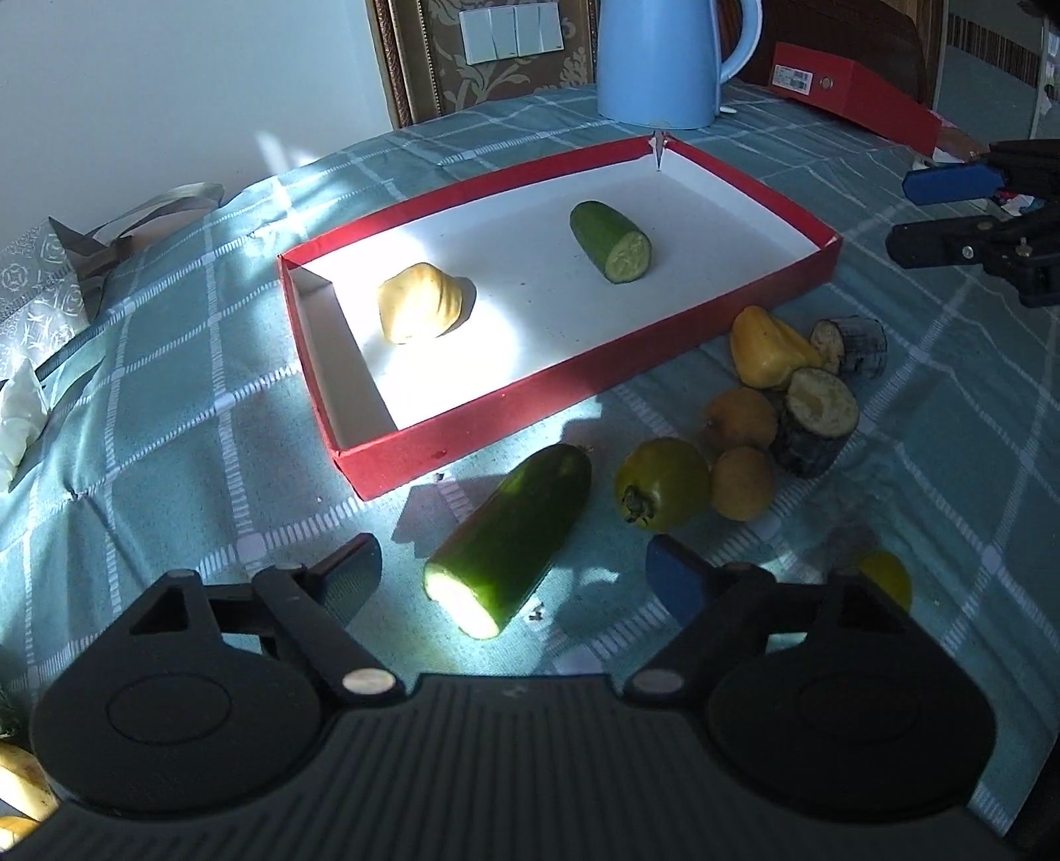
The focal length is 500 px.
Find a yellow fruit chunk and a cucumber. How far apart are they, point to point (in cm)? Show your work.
Yellow fruit chunk: at (767, 348), depth ≈ 20.1 cm
Cucumber: at (487, 569), depth ≈ 14.5 cm
Difference in the image plane ≈ 14.5 cm
Depth difference = 20.1 − 14.5 = 5.6 cm
Distance = √(difference in the image plane² + depth difference²) = √(14.5² + 5.6²) = 15.5 cm
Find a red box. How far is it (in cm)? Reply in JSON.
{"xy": [837, 85], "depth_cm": 46.8}
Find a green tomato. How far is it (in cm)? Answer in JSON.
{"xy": [664, 482], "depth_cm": 16.2}
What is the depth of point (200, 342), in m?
0.290
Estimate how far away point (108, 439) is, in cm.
23.7
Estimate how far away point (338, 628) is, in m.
0.076
